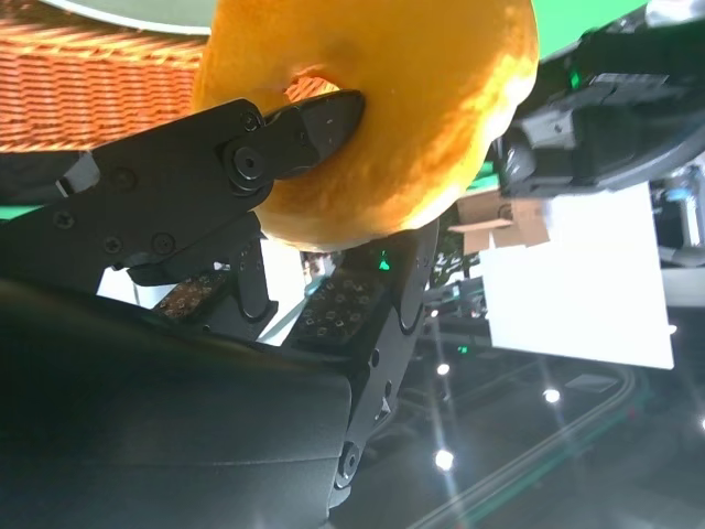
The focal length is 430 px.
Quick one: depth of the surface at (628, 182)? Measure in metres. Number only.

0.247

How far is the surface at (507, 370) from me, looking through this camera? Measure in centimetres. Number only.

485.9

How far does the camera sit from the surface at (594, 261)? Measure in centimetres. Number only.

214.2

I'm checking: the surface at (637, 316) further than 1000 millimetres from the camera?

Yep

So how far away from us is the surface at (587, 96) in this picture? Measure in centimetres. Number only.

21.5

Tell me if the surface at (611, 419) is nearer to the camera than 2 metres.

Nope

